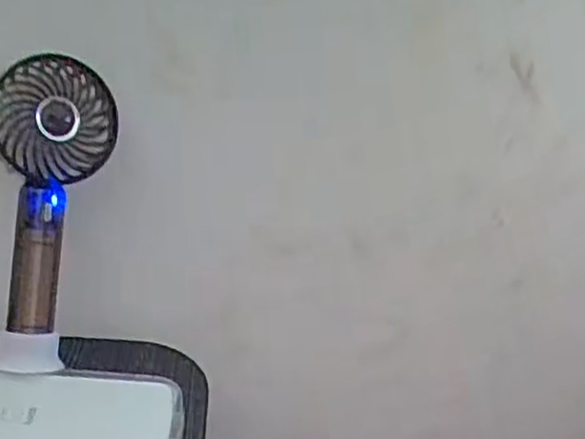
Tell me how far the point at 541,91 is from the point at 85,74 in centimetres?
30.9

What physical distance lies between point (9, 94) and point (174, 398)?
190 millimetres

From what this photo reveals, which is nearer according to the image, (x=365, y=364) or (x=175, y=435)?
(x=175, y=435)

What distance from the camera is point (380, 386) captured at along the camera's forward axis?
61.6 cm

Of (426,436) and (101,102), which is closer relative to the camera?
(101,102)

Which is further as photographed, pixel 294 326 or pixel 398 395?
pixel 398 395

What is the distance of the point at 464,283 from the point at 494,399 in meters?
0.132

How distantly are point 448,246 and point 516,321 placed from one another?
11.5cm

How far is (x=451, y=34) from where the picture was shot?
447 millimetres

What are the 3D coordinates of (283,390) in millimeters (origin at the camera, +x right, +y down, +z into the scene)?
(-7, 142, 599)

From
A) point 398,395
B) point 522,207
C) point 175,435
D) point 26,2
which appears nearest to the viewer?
point 175,435

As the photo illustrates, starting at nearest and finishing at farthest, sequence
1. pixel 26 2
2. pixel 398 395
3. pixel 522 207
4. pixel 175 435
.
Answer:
pixel 175 435
pixel 26 2
pixel 522 207
pixel 398 395

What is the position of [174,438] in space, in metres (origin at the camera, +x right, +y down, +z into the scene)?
(-0.059, 0.110, 0.359)

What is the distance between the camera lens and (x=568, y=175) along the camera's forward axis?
55.1 centimetres

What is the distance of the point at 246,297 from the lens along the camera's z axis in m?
0.539

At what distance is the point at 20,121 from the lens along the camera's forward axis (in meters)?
0.385

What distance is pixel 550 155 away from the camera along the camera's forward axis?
0.534 metres

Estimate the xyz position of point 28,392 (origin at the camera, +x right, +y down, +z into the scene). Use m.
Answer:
(-0.138, 0.091, 0.372)

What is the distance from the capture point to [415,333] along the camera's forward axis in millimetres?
595

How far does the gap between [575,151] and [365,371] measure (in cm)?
23.9

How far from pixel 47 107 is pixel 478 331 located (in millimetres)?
397

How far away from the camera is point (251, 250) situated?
0.512 metres

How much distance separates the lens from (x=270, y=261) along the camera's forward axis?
0.520 metres
